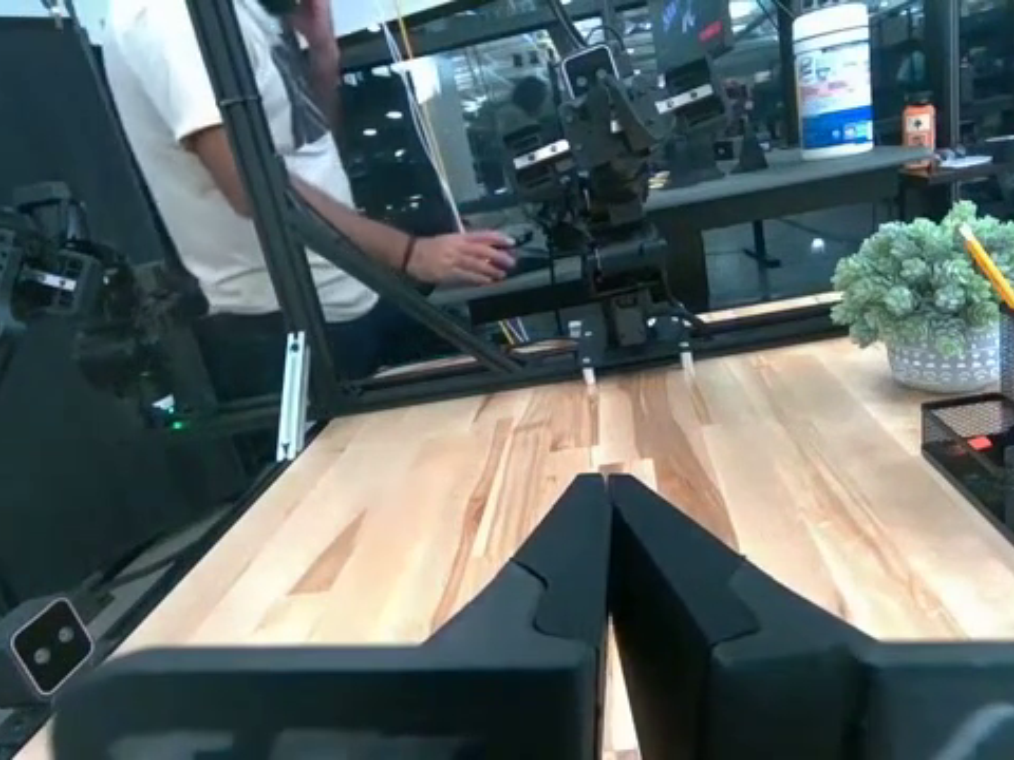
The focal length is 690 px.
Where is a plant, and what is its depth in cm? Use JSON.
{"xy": [919, 296], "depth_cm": 50.3}
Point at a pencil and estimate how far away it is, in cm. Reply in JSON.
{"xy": [989, 271], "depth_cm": 46.0}
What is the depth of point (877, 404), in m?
0.55
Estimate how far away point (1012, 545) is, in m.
0.36
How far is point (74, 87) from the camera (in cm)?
218.3
